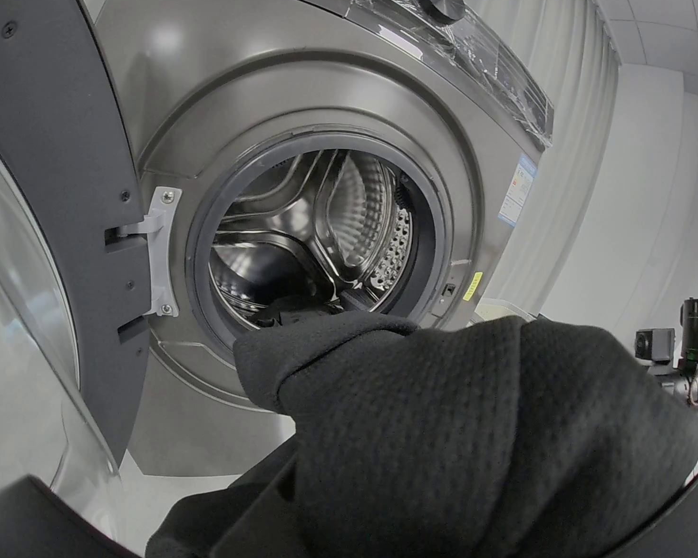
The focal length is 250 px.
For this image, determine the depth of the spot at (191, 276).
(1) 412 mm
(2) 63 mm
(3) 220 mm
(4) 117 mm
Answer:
3
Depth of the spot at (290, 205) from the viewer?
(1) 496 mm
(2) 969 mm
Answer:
1
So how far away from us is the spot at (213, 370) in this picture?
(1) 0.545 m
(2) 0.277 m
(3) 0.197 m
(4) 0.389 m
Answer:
2
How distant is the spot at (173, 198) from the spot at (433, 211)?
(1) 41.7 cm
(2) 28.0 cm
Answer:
2
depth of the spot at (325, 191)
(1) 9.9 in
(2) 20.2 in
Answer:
2
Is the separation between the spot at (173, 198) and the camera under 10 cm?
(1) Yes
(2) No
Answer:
2
